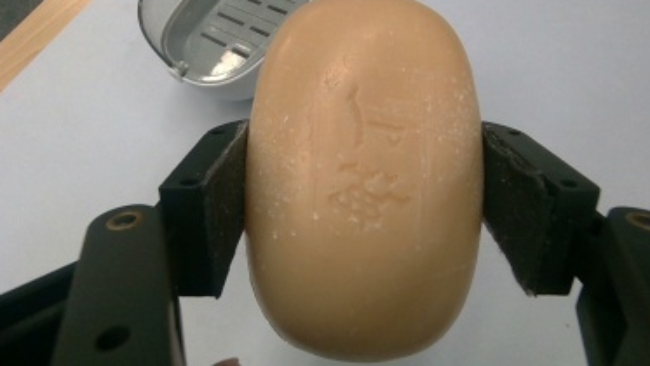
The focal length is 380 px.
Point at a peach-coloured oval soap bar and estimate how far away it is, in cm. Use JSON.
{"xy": [365, 161], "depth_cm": 7.8}
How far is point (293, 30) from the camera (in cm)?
8.9
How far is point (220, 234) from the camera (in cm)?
7.7
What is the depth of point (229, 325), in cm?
20.8
